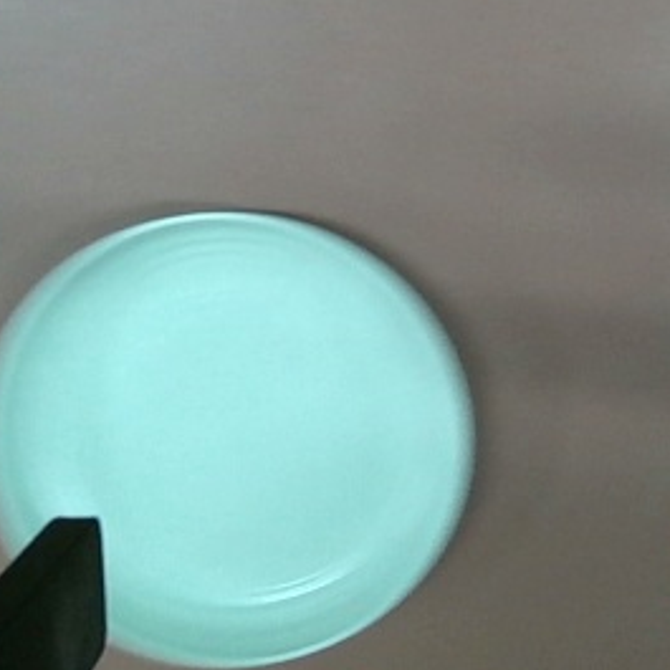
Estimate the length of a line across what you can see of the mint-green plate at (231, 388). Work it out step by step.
Physical size ≈ 20.2 cm
Edges: (50, 273), (405, 593)
Apparent size = sqrt((405 - 50)^2 + (593 - 273)^2) = 478 px
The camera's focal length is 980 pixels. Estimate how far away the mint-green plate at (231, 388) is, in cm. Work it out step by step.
Distance = focal length * physical size / apparent size = 980 * 20.2 / 478 = 41.4 cm
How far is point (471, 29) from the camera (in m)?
0.417
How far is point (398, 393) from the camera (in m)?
0.430
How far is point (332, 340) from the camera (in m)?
0.427
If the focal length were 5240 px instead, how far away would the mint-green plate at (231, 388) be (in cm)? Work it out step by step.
Distance = focal length * physical size / apparent size = 5240 * 20.2 / 478 = 221.4 cm
